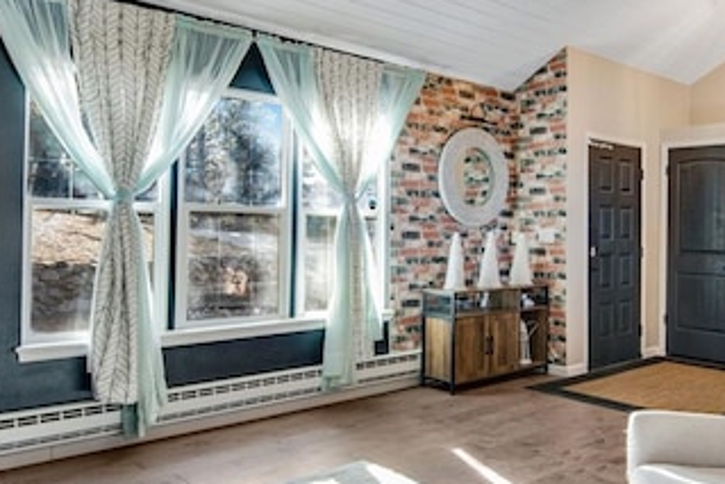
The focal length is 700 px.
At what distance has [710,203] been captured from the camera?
5954mm

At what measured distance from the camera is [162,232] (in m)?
4.36

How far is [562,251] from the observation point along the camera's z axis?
217 inches

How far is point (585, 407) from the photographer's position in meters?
4.61

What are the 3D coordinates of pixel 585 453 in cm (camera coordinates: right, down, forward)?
(123, 116, 369)

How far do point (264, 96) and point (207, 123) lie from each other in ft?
1.39

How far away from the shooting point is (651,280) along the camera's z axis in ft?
20.6

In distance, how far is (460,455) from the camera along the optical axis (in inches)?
149

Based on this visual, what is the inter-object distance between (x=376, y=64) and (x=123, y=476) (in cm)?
304

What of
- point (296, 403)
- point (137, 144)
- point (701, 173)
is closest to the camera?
point (137, 144)

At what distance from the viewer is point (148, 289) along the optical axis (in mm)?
4135

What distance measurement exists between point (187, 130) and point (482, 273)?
2.47 meters

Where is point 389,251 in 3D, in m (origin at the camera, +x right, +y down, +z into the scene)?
(0.23, 0.07, 5.28)

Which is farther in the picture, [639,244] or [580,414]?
[639,244]

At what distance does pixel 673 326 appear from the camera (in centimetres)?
628

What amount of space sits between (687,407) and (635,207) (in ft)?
7.08

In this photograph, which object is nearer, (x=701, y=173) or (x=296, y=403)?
(x=296, y=403)

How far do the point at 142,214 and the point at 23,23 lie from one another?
116 cm

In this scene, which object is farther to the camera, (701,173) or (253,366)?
(701,173)

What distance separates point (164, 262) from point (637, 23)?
3.97 m

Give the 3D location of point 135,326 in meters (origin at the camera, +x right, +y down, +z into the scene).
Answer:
(-1.19, 0.45, 4.04)

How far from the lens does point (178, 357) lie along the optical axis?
14.4 feet

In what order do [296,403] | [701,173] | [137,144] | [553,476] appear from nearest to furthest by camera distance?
[553,476]
[137,144]
[296,403]
[701,173]
